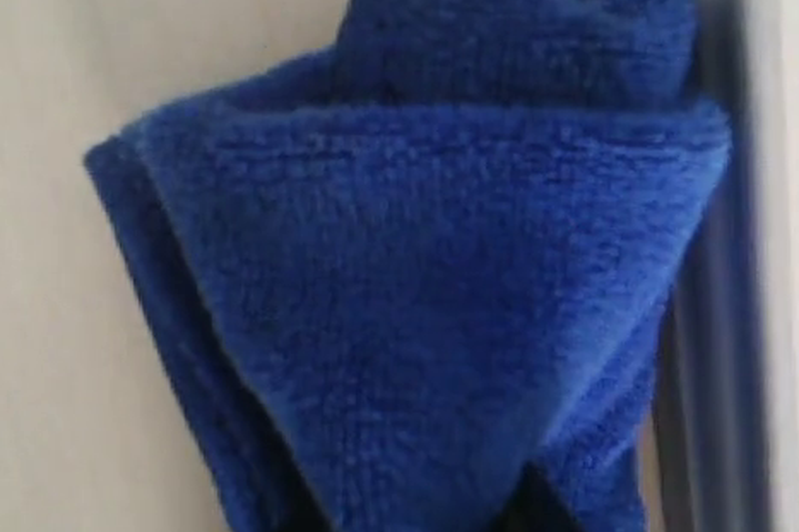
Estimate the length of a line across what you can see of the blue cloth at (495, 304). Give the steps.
Real size ≈ 6.8 cm
Opposite edges: (189, 425), (697, 225)
Size in pixels = √((697 − 189)² + (425 − 225)²) = 546 px
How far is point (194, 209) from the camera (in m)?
0.093
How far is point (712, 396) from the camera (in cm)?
13.3
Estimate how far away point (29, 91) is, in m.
0.118
